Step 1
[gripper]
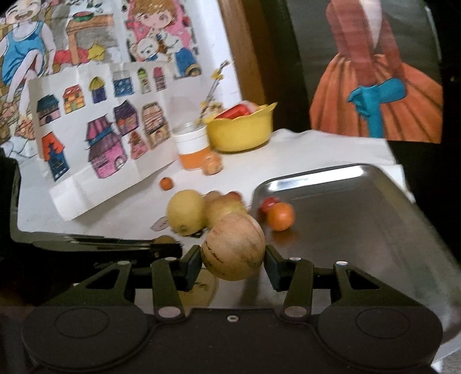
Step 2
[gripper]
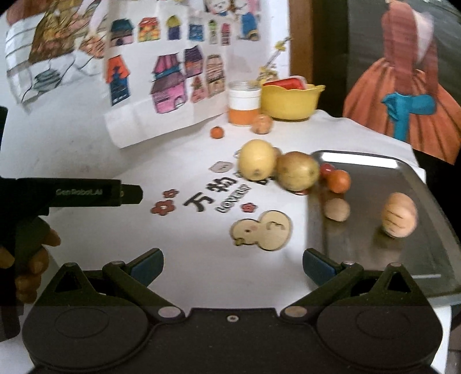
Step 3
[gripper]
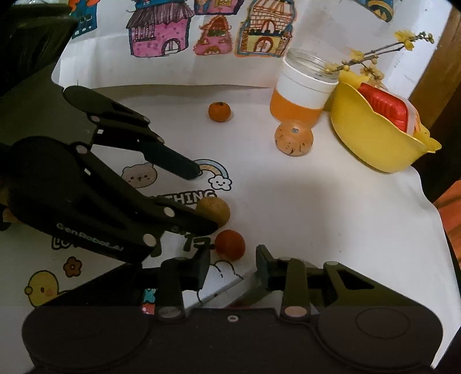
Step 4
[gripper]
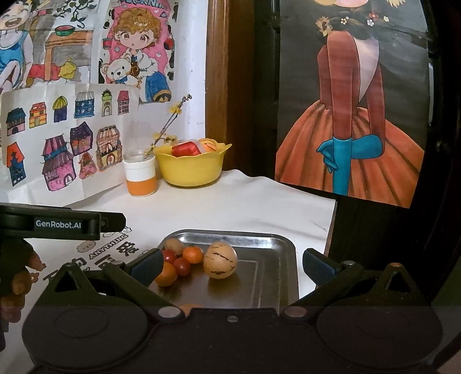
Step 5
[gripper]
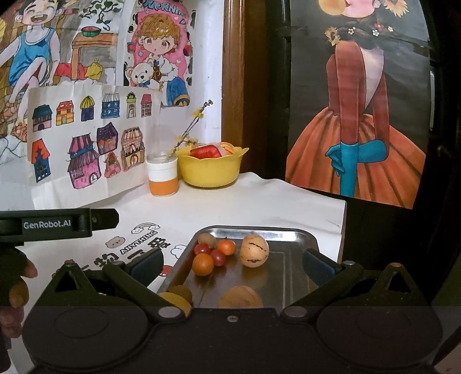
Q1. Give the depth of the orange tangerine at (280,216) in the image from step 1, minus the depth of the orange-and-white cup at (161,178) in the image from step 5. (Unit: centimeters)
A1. -28.0

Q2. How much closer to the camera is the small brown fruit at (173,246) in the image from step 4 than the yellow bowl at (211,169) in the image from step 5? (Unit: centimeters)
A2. 23.5

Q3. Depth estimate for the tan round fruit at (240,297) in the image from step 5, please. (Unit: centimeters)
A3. 19.0

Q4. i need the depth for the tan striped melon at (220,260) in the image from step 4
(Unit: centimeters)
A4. 24.7

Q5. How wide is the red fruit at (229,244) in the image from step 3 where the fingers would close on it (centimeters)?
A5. 2.5

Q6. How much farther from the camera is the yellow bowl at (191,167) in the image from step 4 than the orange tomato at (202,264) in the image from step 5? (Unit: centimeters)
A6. 23.4

